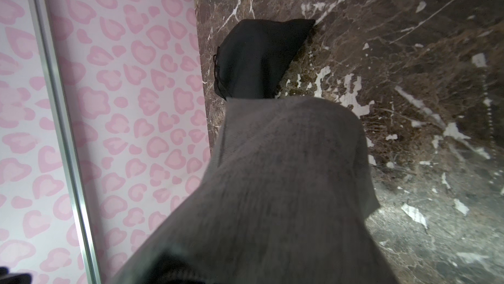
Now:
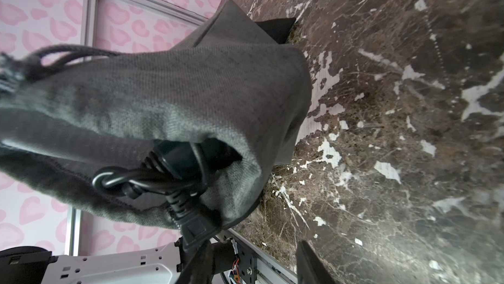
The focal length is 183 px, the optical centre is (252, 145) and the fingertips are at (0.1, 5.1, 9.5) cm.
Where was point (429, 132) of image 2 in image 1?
[464, 193]
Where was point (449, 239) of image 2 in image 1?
[466, 283]
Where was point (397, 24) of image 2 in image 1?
[447, 74]
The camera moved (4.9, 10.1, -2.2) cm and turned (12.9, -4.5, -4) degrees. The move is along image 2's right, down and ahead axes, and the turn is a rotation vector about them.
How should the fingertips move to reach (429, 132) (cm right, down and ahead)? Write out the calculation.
Same point in image 1: (464, 193)
Lens distortion: small
Without the rotation = (464, 193) rotated by (-12.9, 4.5, 4) degrees = (522, 269)
Shift in y = 269 - 132 = 137 px
Pixels from centre = 269 - 145 = 124 px
Depth = (focal length · move down - pixels from centre · move ahead) / shift = (183 · 10.1 - 124 · (-2.2)) / 137 = (1848.3 - (-272.8)) / 137 = 2121.1 / 137 = 15.5 cm
Right of the camera = (x - centre x) · depth / focal length = (429 - 252) · 15.5 / 183 = 15.0 cm
Down from the camera = (y - centre y) · depth / focal length = (132 - 145) · 15.5 / 183 = -1.1 cm
From the fingertips = (right, down, depth) - fingertips = (15.0, -1.1, 15.5) - (0.1, 5.1, 9.5) = (14.9, -6.2, 6.0) cm
Would the fingertips close on that exact spot? no
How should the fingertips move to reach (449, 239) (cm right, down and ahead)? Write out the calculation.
Same point in image 1: (466, 283)
Lens distortion: small
Without the rotation = (466, 283) rotated by (-12.9, 4.5, 4) degrees = (556, 412)
Shift in y = 412 - 239 = 173 px
Pixels from centre = 412 - 145 = 267 px
Depth = (focal length · move down - pixels from centre · move ahead) / shift = (183 · 10.1 - 267 · (-2.2)) / 173 = (1848.3 - (-587.4)) / 173 = 2435.7 / 173 = 14.1 cm
Right of the camera ≈ 15.2 cm
Down from the camera ≈ 6.8 cm
From the fingertips = (right, down, depth) - fingertips = (15.2, 6.8, 14.1) - (0.1, 5.1, 9.5) = (15.1, 1.7, 4.6) cm
Would the fingertips close on that exact spot? no
